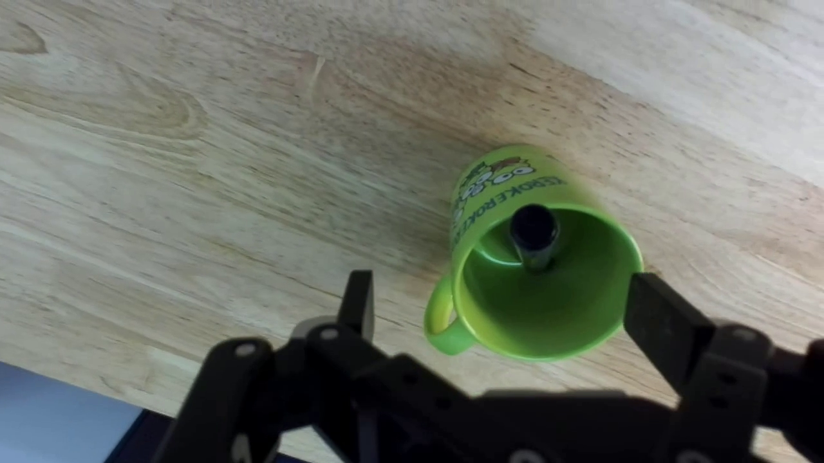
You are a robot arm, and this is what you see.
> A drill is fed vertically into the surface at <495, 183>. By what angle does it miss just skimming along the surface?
1°
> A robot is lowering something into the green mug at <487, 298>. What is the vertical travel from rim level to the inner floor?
8.6 cm
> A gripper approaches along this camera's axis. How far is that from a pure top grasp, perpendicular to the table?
26°
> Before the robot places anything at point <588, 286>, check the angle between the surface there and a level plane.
87°
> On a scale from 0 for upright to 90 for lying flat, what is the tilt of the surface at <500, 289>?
3°
